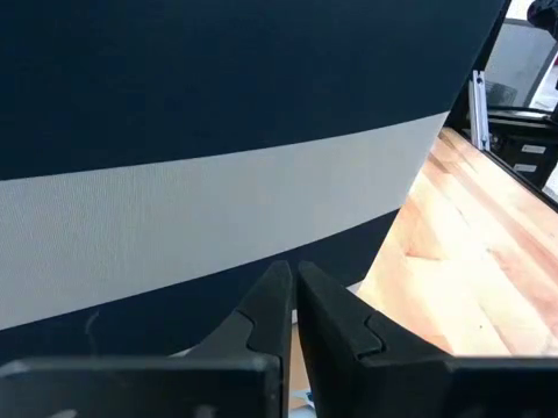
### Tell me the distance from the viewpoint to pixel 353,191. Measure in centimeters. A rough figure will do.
The camera is 19cm from pixel 353,191.

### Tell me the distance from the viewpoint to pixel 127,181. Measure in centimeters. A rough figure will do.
The camera is 12cm from pixel 127,181.

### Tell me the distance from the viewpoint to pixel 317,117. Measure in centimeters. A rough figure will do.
The camera is 15cm from pixel 317,117.

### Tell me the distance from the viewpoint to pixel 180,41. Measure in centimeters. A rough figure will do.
The camera is 10cm from pixel 180,41.

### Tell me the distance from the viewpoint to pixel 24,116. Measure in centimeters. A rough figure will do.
The camera is 9cm from pixel 24,116.

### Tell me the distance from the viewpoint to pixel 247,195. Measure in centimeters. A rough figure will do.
The camera is 15cm from pixel 247,195.

